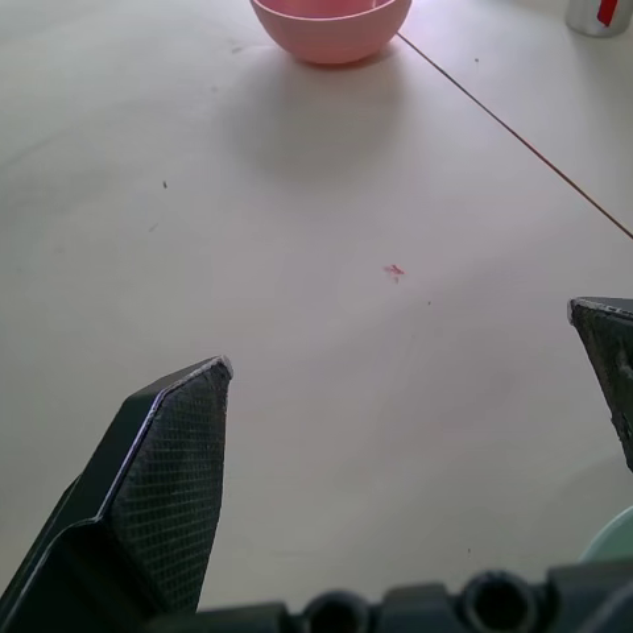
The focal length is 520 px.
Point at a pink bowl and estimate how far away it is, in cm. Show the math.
Location: (322, 32)
Opposite edges: (268, 32), (396, 32)
Span in pixels = 396 − 268 = 128 px
Real span ≈ 9.3 cm
Depth = focal length × real span ÷ span in pixels = 520 × 9.3 ÷ 128 = 37.8 cm
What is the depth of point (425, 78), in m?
0.389
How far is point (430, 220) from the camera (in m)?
0.313
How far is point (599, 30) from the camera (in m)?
0.394
